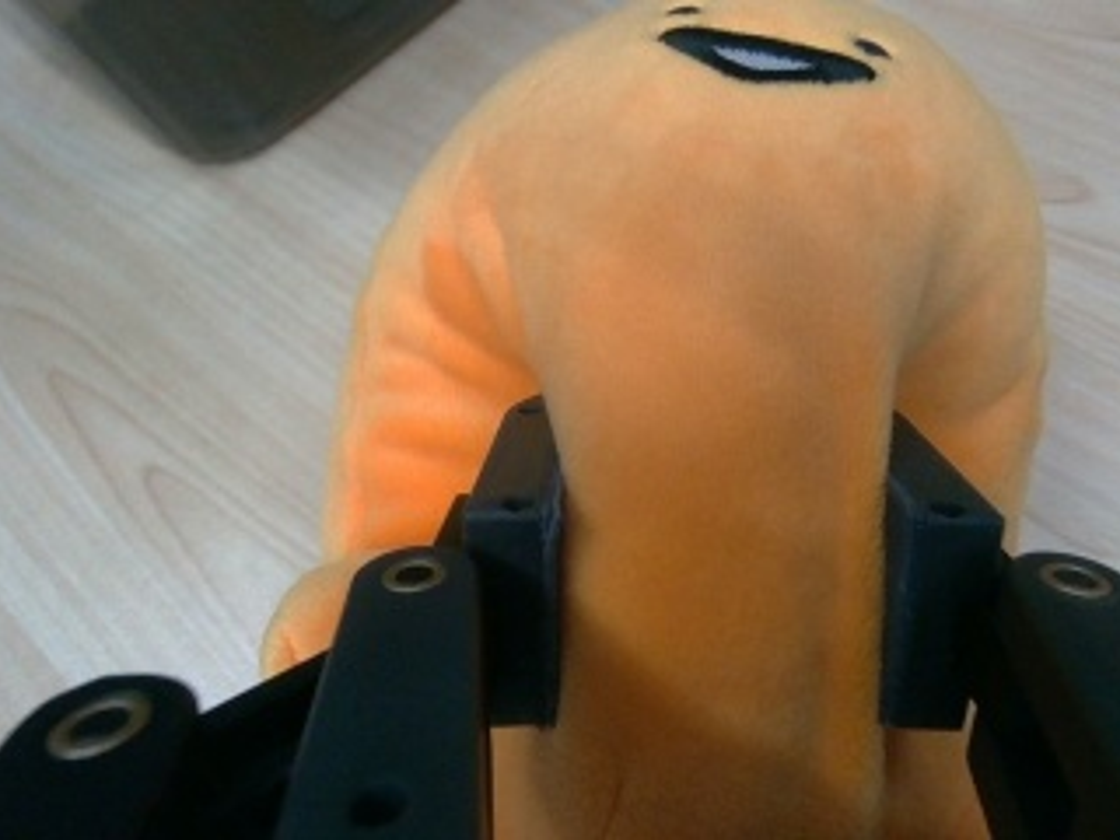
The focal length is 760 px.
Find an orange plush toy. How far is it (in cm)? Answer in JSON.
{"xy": [712, 246], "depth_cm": 8.2}
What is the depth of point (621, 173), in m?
0.084
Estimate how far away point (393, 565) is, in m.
0.073
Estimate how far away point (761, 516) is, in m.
0.081
